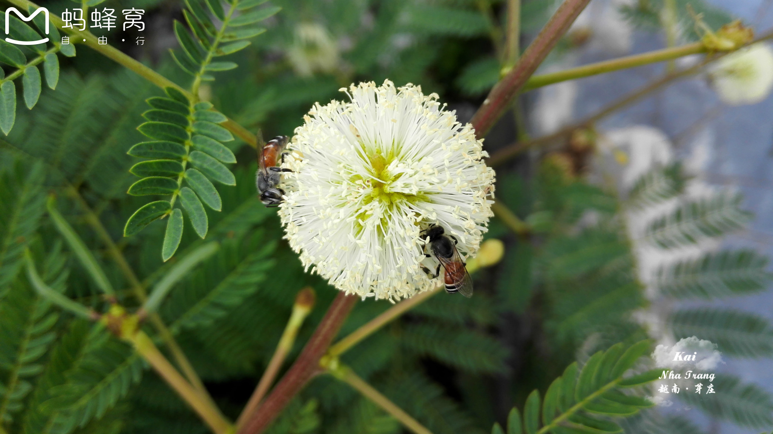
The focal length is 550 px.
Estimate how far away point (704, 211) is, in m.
0.116
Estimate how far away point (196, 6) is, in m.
0.070
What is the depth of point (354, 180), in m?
0.067
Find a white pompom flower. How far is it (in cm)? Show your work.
Position in the image: (382, 188)
Edges: (314, 270), (447, 111)
Apparent size = √((447 − 314)² + (270 − 111)²) = 207 px
Physical size ≈ 2.4 cm
Distance = focal length × physical size ÷ apparent size = 550 × 2.4 ÷ 207 = 6.4 cm
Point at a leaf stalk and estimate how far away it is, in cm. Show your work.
Position in the image: (280, 351)
Edges: (238, 428), (311, 288)
Apparent size = √((311 − 238)² + (428 − 288)²) = 158 px
Physical size ≈ 2.3 cm
Distance = focal length × physical size ÷ apparent size = 550 × 2.3 ÷ 158 = 8.0 cm
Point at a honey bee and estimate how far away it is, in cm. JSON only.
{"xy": [448, 262], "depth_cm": 6.4}
